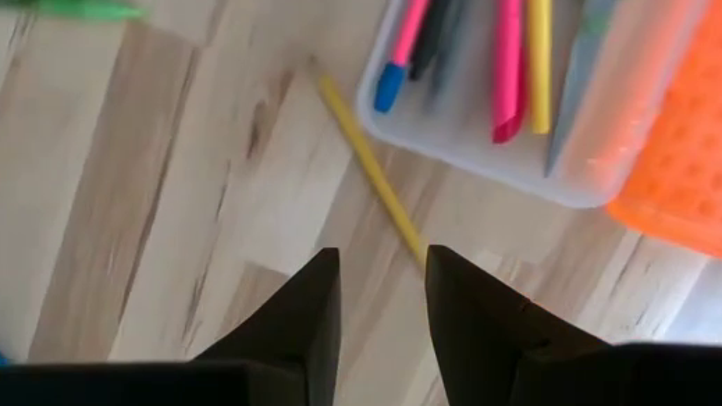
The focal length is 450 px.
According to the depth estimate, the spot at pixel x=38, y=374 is 1.3 inches from the camera.
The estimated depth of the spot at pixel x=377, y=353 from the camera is 10.8 inches.
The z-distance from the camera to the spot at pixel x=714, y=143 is 10.2 inches.
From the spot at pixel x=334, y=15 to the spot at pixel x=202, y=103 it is 3.3 inches.
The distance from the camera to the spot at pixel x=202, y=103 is 9.1 inches.
